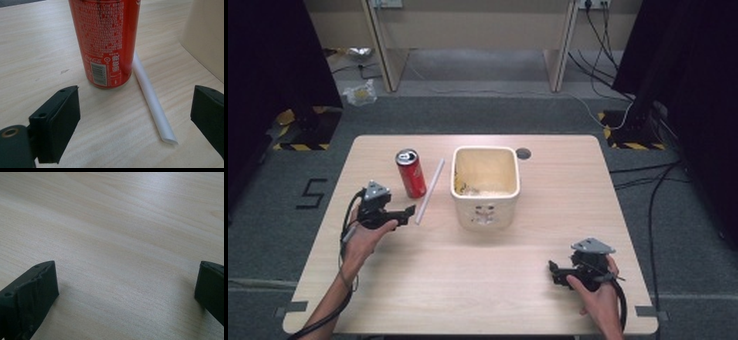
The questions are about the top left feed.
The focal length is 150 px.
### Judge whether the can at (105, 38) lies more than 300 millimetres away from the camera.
nope

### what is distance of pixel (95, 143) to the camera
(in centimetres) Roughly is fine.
14 centimetres

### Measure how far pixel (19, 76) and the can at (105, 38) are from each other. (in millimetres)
132 millimetres

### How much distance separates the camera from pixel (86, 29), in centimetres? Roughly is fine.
12 centimetres

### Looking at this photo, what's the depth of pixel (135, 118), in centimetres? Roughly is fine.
16 centimetres

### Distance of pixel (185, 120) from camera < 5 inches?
nope

